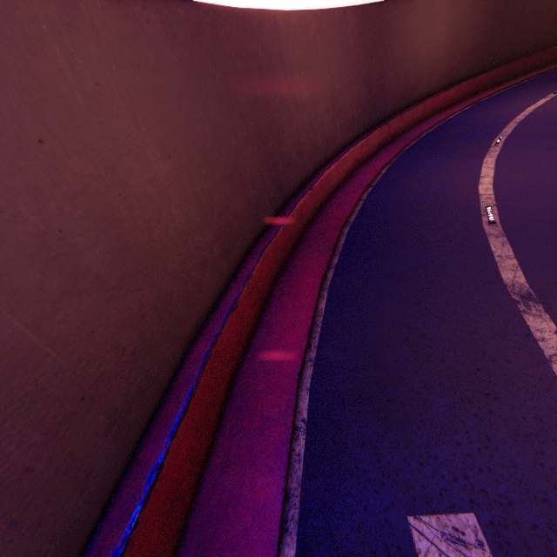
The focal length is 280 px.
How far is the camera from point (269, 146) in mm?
10516

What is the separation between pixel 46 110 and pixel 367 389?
719 centimetres

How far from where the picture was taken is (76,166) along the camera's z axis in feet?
13.7

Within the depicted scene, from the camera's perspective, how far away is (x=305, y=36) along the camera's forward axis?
40.0ft

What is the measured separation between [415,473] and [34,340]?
19.2 feet

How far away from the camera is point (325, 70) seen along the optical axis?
1392 centimetres

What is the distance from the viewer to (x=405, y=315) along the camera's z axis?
7.18m

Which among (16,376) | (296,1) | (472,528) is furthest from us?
(296,1)

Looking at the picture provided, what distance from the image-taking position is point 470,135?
55.1 feet

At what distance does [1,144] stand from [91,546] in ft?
17.2

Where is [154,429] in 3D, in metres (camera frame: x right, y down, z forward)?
(-2.16, 2.63, 4.85)

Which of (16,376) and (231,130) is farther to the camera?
(231,130)

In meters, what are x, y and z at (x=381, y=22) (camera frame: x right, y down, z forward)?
(6.28, -15.60, 16.95)

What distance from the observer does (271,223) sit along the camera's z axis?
10656 mm

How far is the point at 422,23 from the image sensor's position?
1958cm

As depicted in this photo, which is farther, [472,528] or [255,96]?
[255,96]

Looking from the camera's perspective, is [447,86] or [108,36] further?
[447,86]

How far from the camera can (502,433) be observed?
15.2 ft

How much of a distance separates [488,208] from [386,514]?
10213mm

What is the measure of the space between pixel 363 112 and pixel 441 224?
11590 millimetres

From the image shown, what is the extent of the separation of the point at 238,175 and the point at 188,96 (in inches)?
97.7

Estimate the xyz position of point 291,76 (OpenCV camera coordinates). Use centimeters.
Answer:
(56, -846, 1164)

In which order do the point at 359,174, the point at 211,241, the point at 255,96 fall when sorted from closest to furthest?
1. the point at 211,241
2. the point at 255,96
3. the point at 359,174
